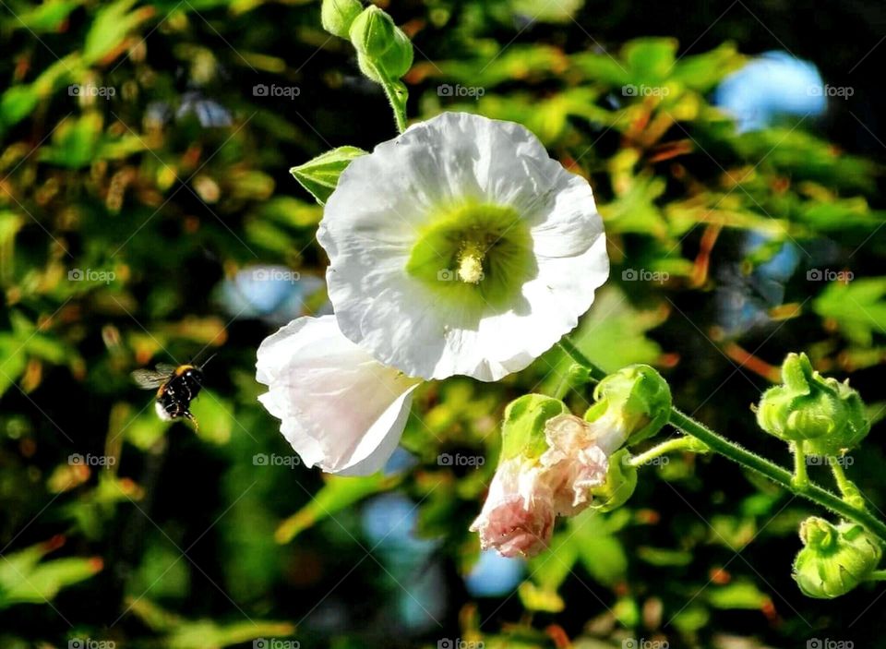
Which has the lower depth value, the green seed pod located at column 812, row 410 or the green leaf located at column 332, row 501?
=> the green seed pod
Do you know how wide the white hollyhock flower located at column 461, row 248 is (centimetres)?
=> Just about 8.0 centimetres.
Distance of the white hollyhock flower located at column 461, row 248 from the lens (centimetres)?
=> Around 54.8 centimetres.
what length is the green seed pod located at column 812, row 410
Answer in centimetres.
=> Best guess, 3.2 centimetres.
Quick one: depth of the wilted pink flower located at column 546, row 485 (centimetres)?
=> The depth is 50.1 centimetres.
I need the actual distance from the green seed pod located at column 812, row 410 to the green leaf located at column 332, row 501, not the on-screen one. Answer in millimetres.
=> roughly 272 millimetres
